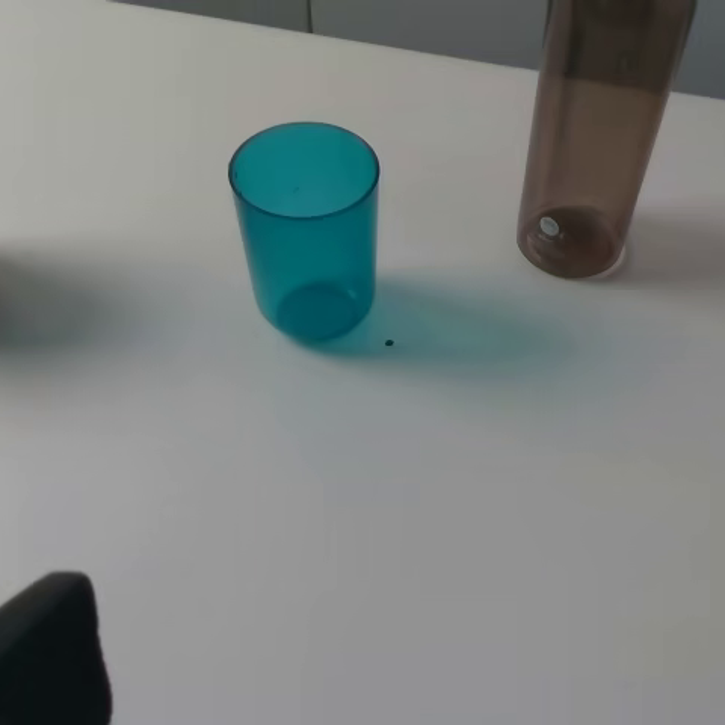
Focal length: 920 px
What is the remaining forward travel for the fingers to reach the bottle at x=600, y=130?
35.3 centimetres in the pointing direction.
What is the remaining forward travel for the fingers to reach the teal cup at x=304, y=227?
30.6 centimetres in the pointing direction.
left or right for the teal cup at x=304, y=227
Easy: left.
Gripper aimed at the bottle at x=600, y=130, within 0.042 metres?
no
